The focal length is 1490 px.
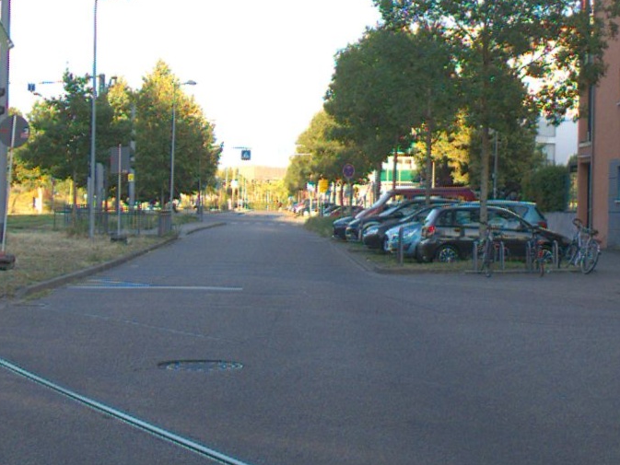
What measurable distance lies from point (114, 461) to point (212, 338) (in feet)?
23.9

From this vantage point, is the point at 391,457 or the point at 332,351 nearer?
the point at 391,457

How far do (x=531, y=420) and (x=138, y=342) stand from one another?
18.1 ft

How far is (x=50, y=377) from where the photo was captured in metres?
12.4

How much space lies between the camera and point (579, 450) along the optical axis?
31.8 ft

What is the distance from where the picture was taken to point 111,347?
581 inches

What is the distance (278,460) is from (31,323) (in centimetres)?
881

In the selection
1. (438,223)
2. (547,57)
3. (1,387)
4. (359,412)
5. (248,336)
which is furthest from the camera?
(438,223)

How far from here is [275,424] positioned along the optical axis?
33.3 feet

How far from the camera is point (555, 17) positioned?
3257cm

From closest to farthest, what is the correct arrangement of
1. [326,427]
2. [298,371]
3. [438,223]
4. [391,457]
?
[391,457], [326,427], [298,371], [438,223]

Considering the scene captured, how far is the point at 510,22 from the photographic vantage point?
32800 millimetres

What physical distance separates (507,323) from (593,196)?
30129mm

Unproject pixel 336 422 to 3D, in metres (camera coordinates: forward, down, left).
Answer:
(10.49, 1.27, -0.19)

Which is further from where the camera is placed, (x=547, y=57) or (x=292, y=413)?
(x=547, y=57)

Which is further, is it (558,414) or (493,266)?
(493,266)

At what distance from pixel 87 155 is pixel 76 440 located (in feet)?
133

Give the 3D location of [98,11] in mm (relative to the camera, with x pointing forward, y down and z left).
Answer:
(45033, -6401, 6433)

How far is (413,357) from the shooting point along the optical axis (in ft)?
48.2

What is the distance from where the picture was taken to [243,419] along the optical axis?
10.3 m

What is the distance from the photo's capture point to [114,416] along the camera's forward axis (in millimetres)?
10346

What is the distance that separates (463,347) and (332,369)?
2781 mm

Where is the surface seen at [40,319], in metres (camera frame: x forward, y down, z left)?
(17.74, 0.98, 3.20)
